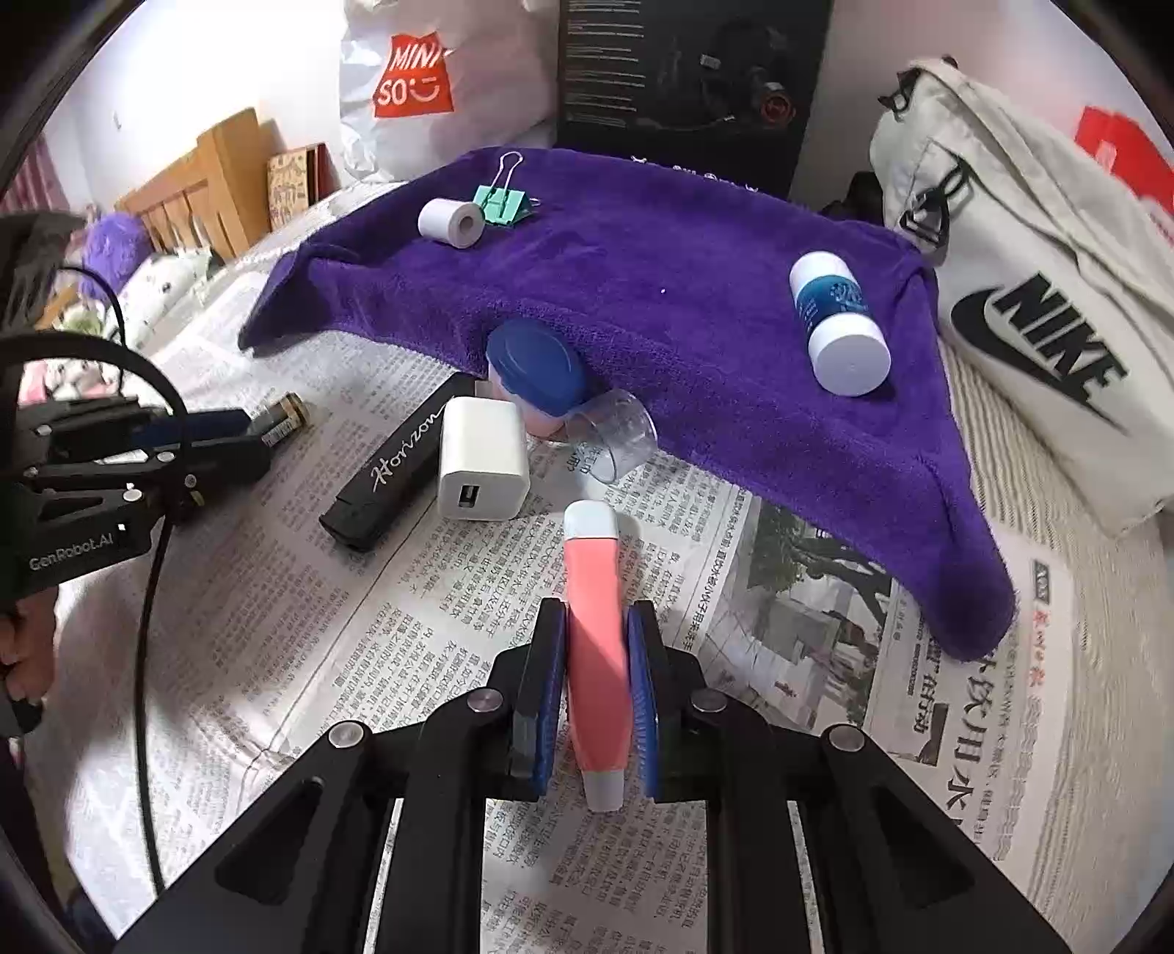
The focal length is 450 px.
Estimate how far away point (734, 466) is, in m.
0.147
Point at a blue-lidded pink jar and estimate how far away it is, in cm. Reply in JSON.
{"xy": [536, 368], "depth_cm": 13.4}
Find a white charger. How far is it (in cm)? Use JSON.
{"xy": [480, 459], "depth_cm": 12.2}
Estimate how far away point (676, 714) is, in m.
0.073
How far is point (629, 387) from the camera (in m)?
0.142
